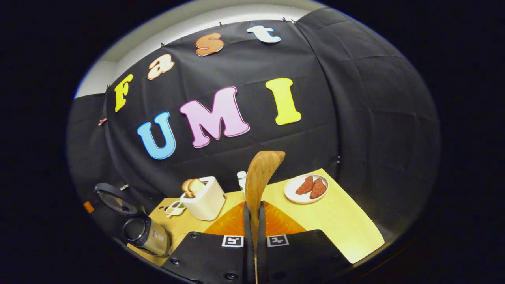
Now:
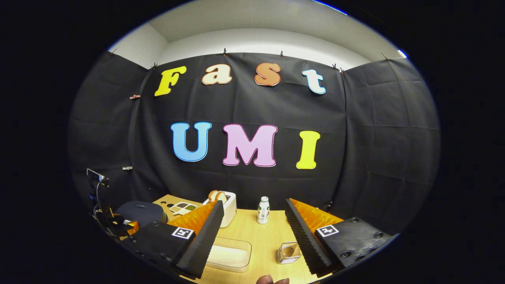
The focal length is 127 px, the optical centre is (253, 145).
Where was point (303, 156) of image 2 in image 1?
[281, 108]
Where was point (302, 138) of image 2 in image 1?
[270, 89]
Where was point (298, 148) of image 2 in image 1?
[269, 101]
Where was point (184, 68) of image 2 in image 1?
[130, 75]
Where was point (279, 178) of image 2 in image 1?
[262, 142]
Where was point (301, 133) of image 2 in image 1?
[267, 84]
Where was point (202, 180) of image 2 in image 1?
[185, 172]
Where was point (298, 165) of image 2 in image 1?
[278, 121]
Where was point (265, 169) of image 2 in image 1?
[240, 137]
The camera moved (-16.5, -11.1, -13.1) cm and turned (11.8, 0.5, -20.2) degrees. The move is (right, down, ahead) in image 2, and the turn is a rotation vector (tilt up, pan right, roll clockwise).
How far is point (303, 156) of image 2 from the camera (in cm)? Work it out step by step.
In image 1: (281, 108)
Lens distortion: too large to triangulate
Depth ≈ 88.3 cm
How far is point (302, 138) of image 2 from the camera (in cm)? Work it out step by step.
In image 1: (270, 89)
Lens distortion: too large to triangulate
Depth ≈ 88.5 cm
